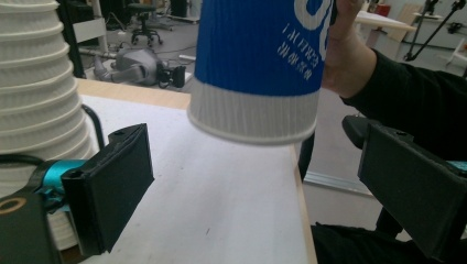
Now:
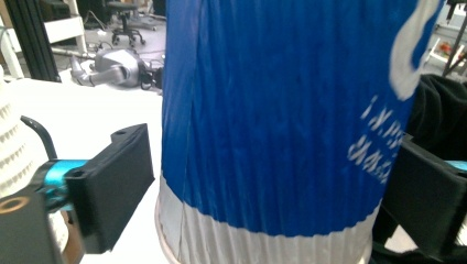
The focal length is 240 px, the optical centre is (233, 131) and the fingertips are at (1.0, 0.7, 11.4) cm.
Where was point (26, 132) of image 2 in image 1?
[84, 116]
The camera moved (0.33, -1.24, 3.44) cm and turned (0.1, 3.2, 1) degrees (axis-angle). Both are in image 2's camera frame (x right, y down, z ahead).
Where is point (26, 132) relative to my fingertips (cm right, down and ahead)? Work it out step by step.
Same point in image 1: (84, 116)
Lens distortion: small
Without the rotation = (84, 116) rotated by (-0.1, -3.2, -1) degrees = (65, 119)
Shift in x = 65 - 26 = 39 px
Pixels from centre = 65 - 233 = -168 px
Depth = (focal length × move right - pixels from centre × move ahead) / shift = (240 × 0.33 - (-168) × 3.44) / 39 = (79.2 - (-577.92)) / 39 = 657.12 / 39 = 16.8 cm
Right of the camera ≈ -14.7 cm
Down from the camera ≈ 0.0 cm
Offset = (right, down, depth) - fingertips = (-14.7, 0.0, 16.8) - (1.0, 0.7, 11.4) = (-15.7, -0.7, 5.4) cm
Is that point where the fingertips would close? no
